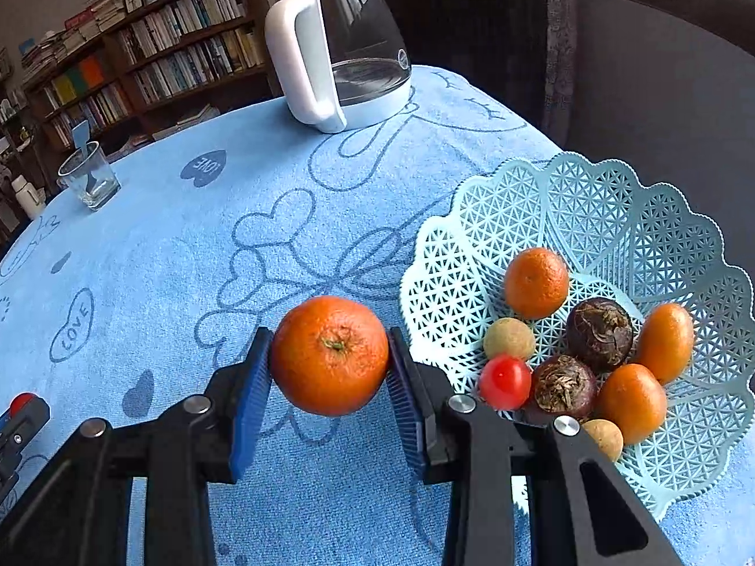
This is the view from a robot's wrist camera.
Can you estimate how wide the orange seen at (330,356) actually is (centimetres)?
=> 3.6
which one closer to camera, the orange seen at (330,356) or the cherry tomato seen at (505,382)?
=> orange
